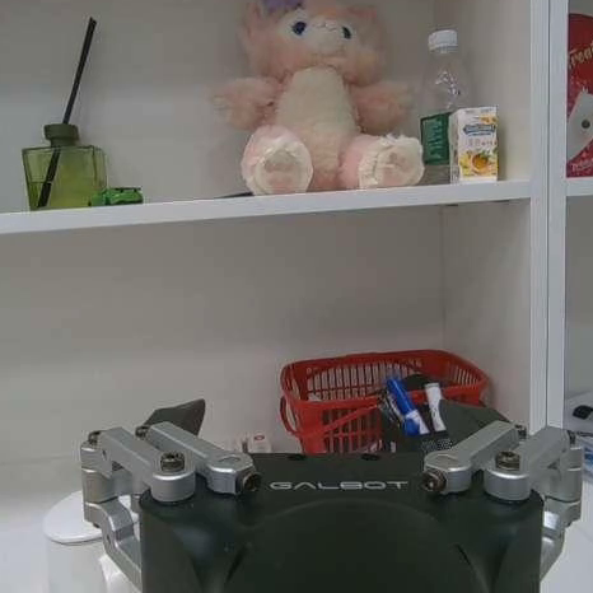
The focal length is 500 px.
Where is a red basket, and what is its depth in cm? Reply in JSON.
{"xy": [330, 411], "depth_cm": 57.1}
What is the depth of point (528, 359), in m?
0.53
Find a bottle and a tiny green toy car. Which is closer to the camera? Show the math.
Bottle: at (73, 167), depth ~ 63.8 cm
Tiny green toy car: at (112, 195), depth ~ 52.4 cm
Depths: 52.4 < 63.8
Closer: tiny green toy car
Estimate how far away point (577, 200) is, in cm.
74.6
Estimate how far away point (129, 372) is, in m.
0.72
